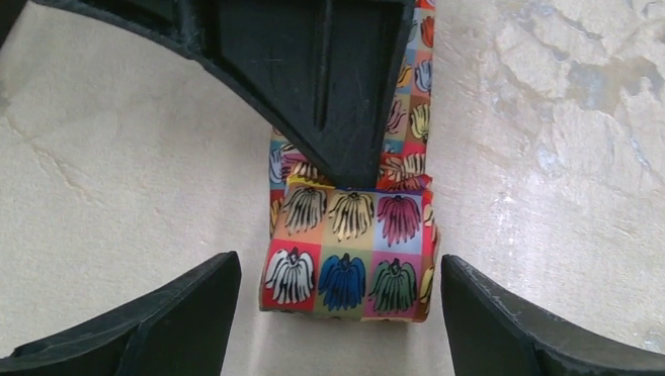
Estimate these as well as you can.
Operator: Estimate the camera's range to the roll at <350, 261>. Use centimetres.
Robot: Approximately 14.2 cm.
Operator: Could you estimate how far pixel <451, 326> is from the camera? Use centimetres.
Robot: 12.6 cm.
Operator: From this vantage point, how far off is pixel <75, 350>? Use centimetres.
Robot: 7.4 cm, roughly.
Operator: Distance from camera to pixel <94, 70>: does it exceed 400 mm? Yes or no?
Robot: no
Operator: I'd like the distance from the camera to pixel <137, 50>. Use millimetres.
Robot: I'd say 212 mm.
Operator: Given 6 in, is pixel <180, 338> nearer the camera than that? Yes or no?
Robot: yes
